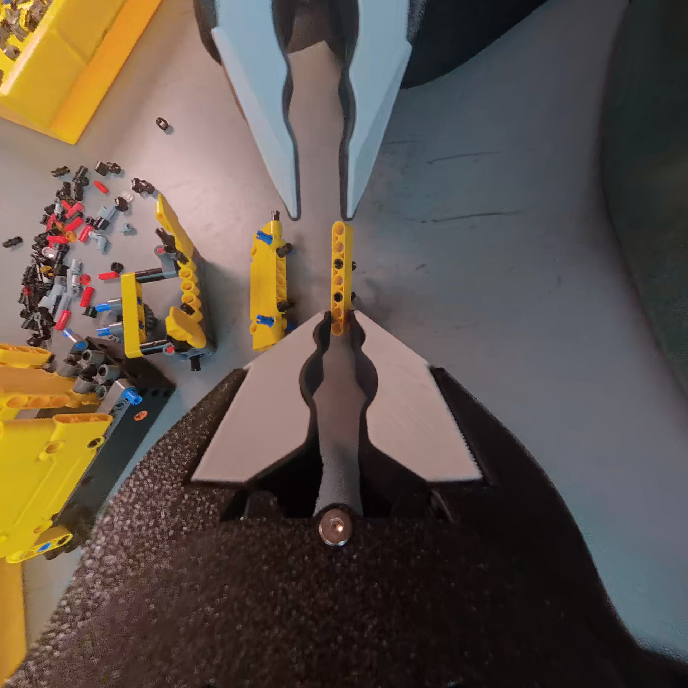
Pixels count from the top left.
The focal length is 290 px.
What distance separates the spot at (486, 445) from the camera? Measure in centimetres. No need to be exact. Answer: 7 centimetres.
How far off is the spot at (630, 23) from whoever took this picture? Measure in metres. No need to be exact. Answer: 0.14 metres.
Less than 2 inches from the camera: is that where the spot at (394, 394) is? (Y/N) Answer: N.
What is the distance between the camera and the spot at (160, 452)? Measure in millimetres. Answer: 69 millimetres.
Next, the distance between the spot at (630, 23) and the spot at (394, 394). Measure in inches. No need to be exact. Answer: 8 inches.
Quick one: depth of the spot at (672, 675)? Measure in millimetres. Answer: 100 millimetres.
